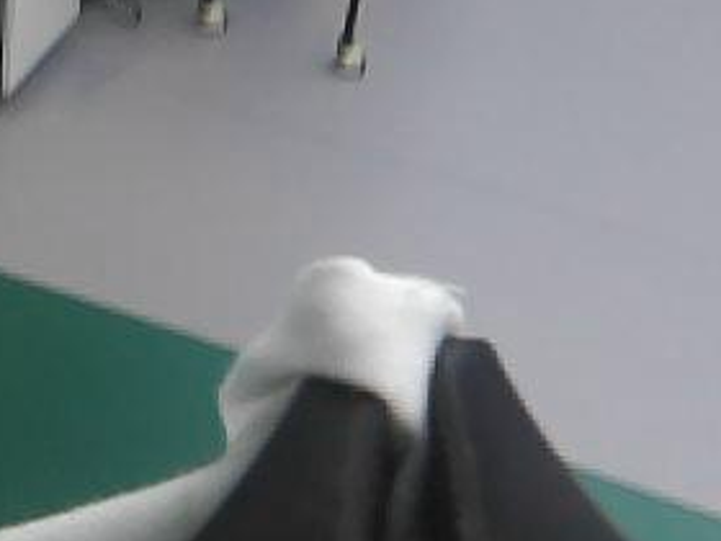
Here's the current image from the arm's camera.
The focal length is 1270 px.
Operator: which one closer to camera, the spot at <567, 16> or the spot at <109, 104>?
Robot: That would be the spot at <109, 104>.
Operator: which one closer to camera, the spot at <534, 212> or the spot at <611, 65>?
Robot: That would be the spot at <534, 212>.
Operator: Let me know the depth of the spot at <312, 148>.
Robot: That's 2.7 m.
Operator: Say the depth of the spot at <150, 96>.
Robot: It's about 2.7 m away.
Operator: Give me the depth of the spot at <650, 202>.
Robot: Estimated at 2.8 m.
